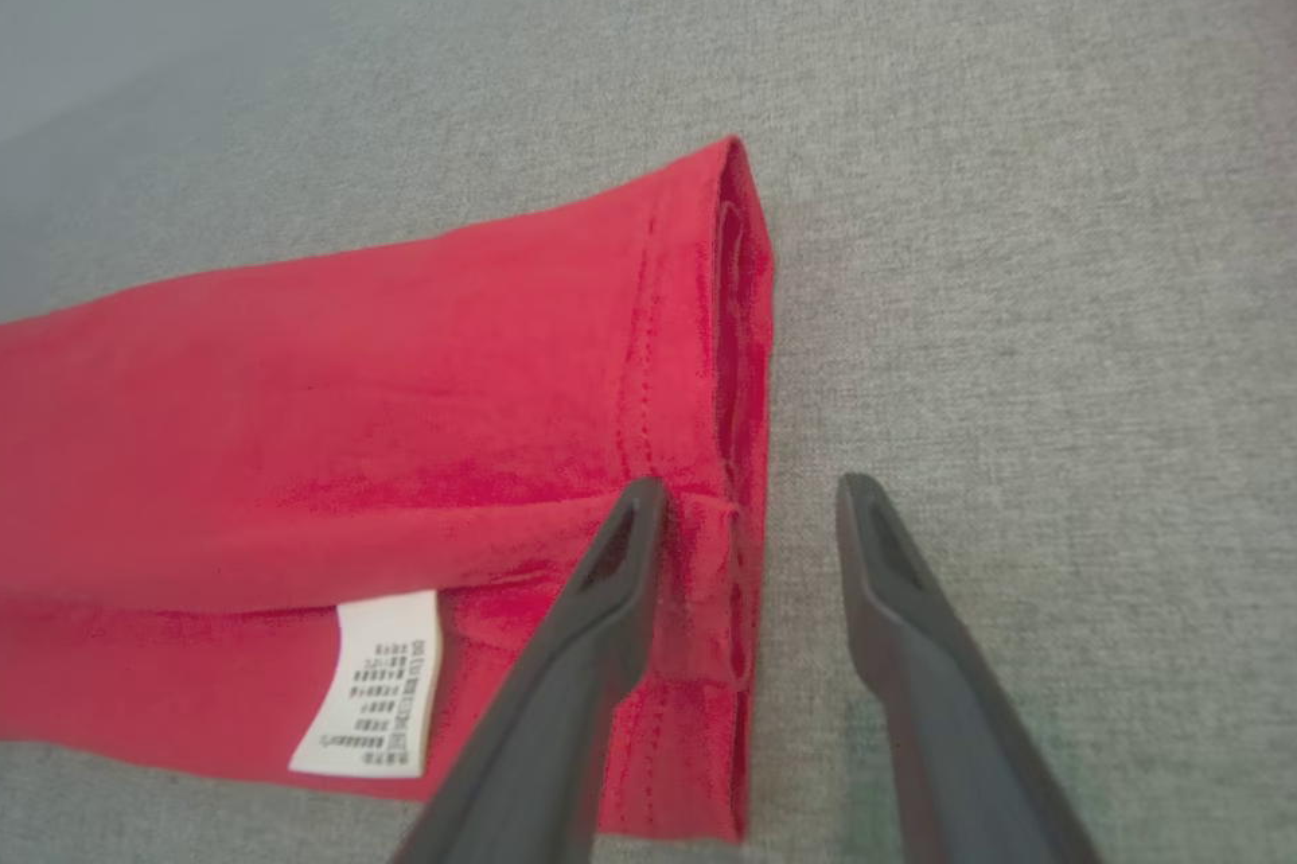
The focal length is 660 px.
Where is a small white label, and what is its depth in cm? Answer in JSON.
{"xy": [365, 740], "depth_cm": 12.0}
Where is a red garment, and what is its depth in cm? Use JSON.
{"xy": [209, 455], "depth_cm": 15.0}
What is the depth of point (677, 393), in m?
0.110
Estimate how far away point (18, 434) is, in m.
0.178
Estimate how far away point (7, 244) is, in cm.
27.5
